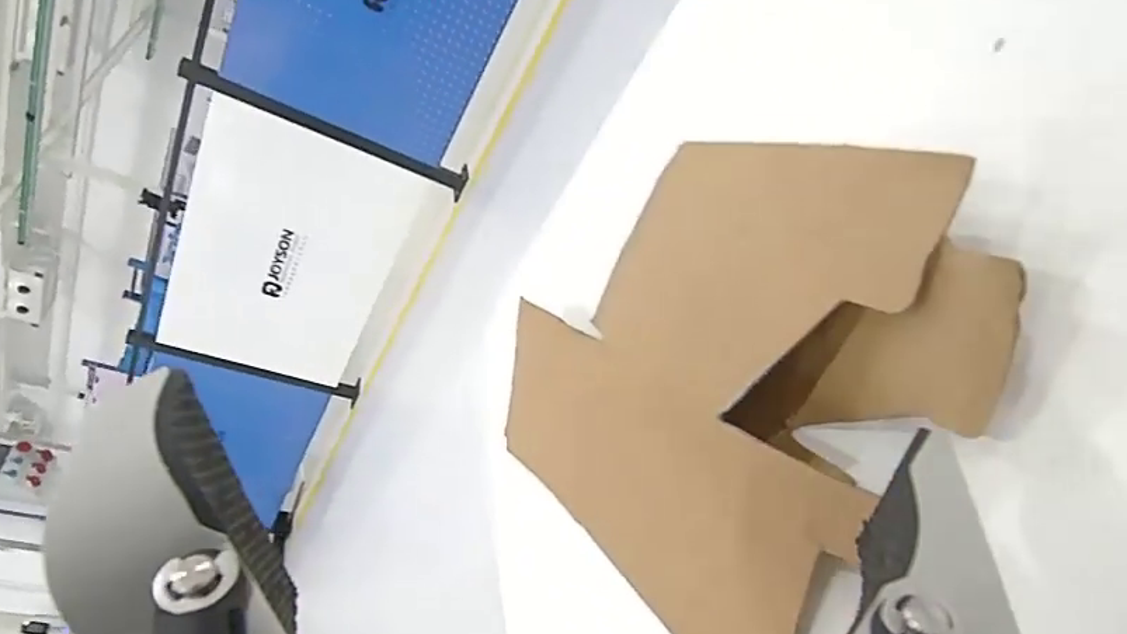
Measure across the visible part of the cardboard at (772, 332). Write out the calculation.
Real span ~ 16.0 cm
Endpoints: (630, 582), (876, 151)
Span in pixels = sqrt((876 - 630)**2 + (582 - 151)**2) = 496 px
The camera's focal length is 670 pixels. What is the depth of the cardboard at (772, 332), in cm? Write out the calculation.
Distance from the camera = focal length * real span / span in pixels = 670 * 16.0 / 496 = 21.6 cm
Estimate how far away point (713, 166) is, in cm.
24.9
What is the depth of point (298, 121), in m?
2.558
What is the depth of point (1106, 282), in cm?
13.7
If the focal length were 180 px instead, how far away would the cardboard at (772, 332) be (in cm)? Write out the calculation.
Distance from the camera = focal length * real span / span in pixels = 180 * 16.0 / 496 = 5.8 cm
